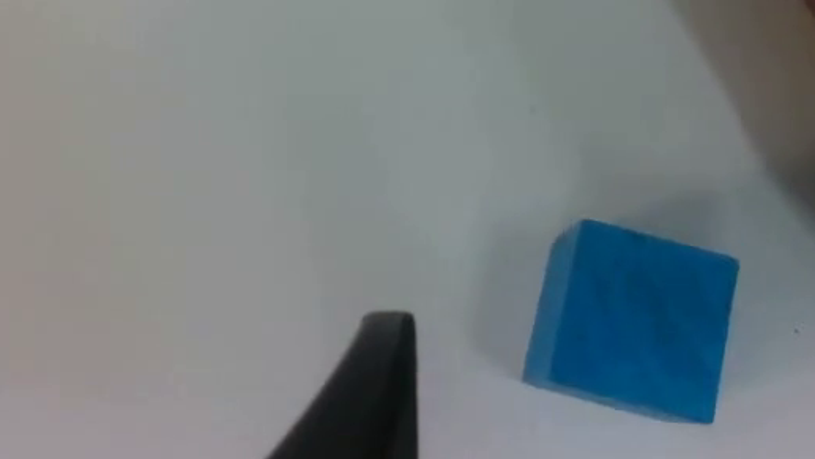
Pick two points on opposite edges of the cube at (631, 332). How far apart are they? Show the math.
True size ≈ 5.0 cm
Edges: (613, 406), (655, 237)
Size in the image = sqrt((655 - 613)^2 + (406 - 237)^2) = 174 px
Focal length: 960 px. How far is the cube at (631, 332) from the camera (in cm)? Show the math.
Distance = focal length * true size / size in the image = 960 * 5.0 / 174 = 27.6 cm
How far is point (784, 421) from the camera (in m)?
0.321
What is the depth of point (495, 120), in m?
0.344
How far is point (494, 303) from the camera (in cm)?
32.5
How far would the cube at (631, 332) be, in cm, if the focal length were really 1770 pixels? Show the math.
Distance = focal length * true size / size in the image = 1770 * 5.0 / 174 = 50.9 cm
